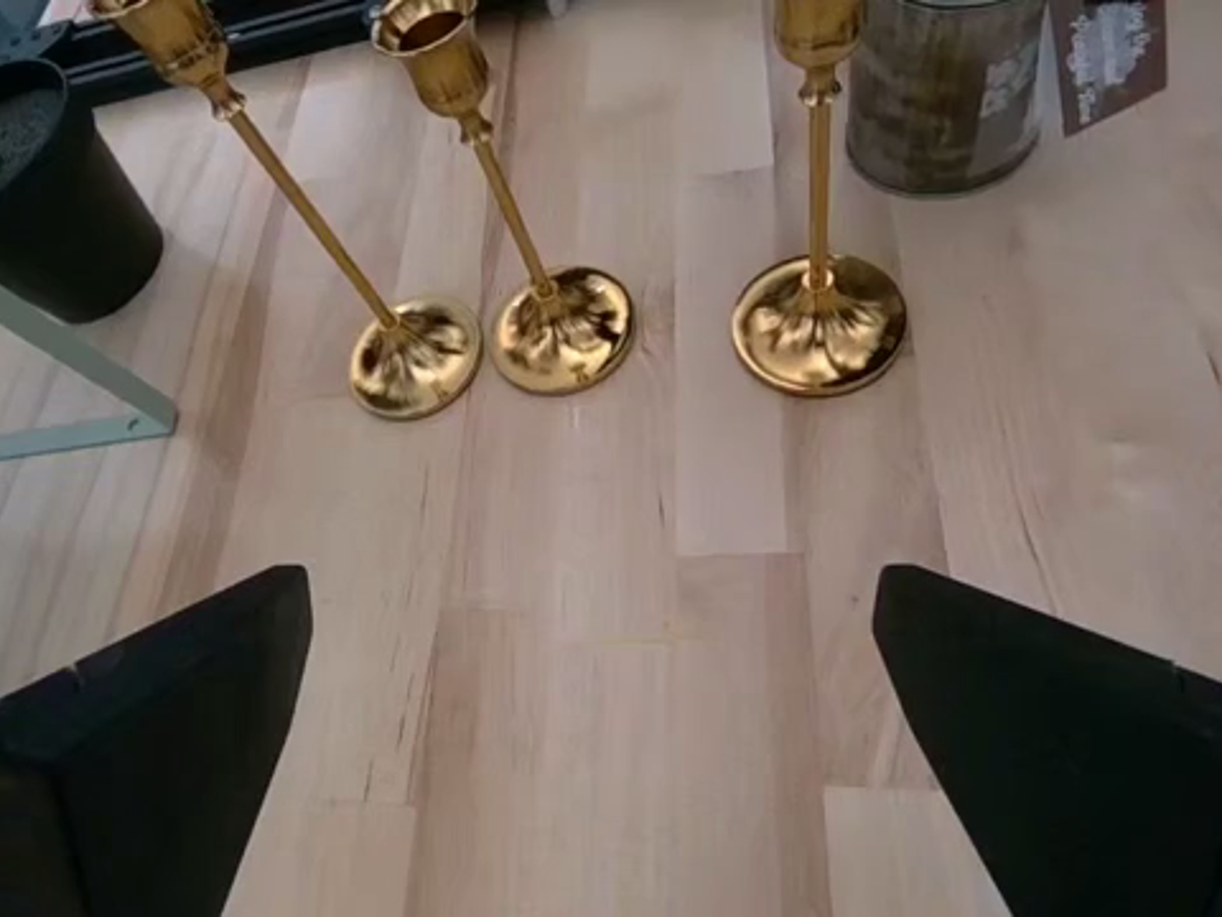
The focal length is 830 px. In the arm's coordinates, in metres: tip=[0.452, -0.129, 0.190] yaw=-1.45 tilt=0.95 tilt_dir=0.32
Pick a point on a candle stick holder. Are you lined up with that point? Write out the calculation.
Candle stick holder: pixel (413, 360)
Where the gripper would land, going straight down: (716, 833)
Gap right in the picture ≈ -0.109 m
Gap up in the picture ≈ 0.199 m
Picture right, in the arm's axes = (cos(yaw), sin(yaw)) = (cos(-1.45), sin(-1.45)) = (0.121, -0.993)
Picture up, in the arm's axes = (-sin(yaw), cos(yaw)) = (0.993, 0.121)
Move = gap right × picture right + gap up × picture up = -0.109 × (0.121, -0.993) + 0.199 × (0.993, 0.121) = (0.184, 0.132) m
New position = tip + move = (0.452, -0.129) + (0.184, 0.132) = (0.636, 0.003) m
Length of the move = √(0.184² + 0.132²) = 0.226 m
Lined up (within 0.02 m)? 0.226 ≥ 0.02, so no
